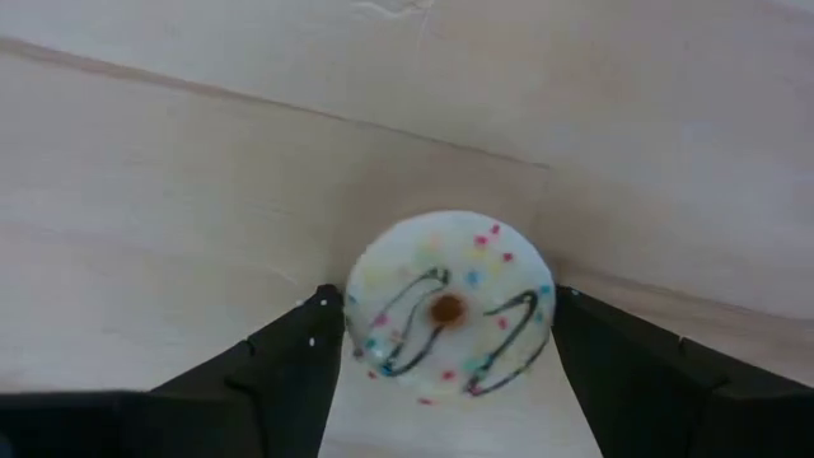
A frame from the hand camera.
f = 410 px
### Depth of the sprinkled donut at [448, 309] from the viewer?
About 9.4 centimeters

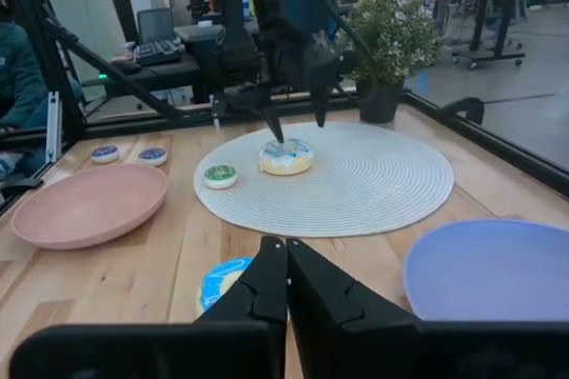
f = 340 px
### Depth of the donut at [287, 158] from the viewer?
About 50.1 centimeters

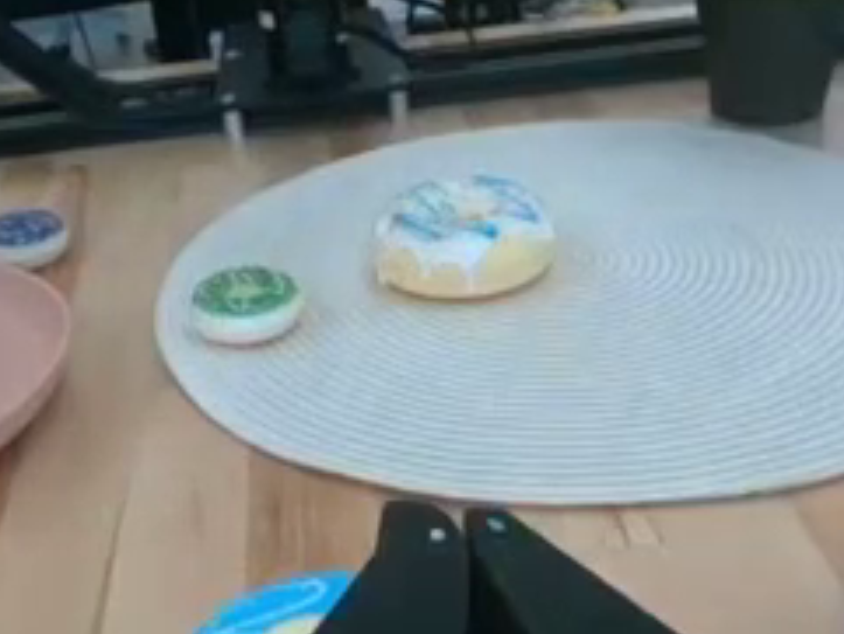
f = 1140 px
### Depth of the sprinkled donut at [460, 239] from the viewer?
About 50.6 centimeters

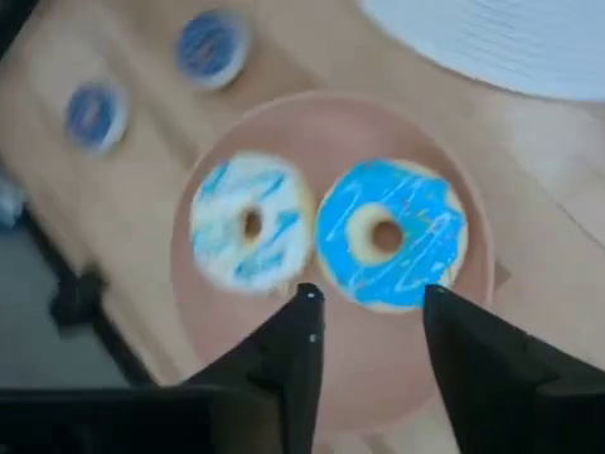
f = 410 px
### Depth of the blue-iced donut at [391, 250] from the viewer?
About 21.0 centimeters

